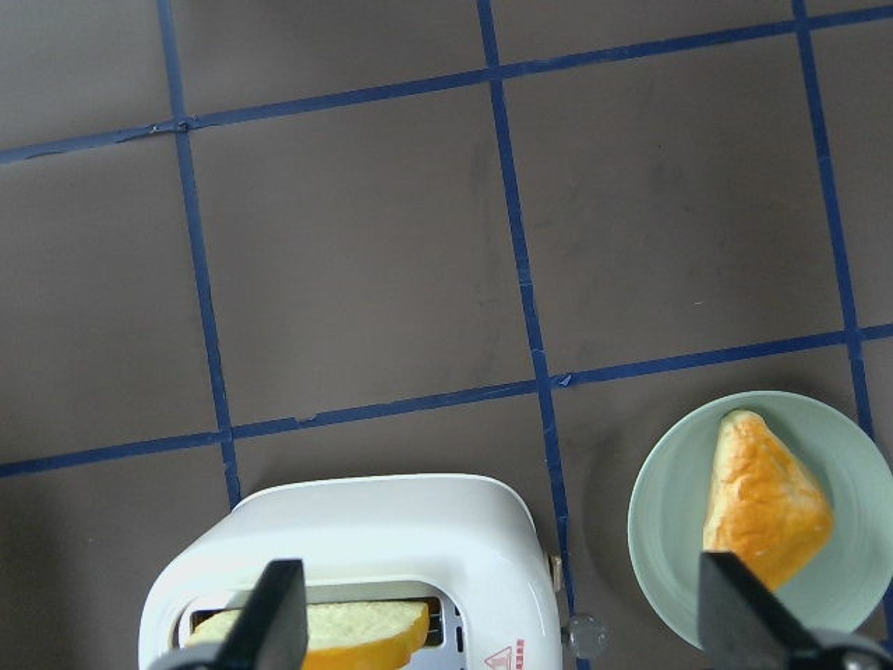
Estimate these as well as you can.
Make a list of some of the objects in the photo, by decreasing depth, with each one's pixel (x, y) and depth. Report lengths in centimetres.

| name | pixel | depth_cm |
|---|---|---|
| light green plate | [849, 578] | 48.0 |
| yellow bread slice | [766, 508] | 44.4 |
| white toaster | [466, 546] | 34.0 |
| yellow bread slice | [356, 635] | 28.0 |

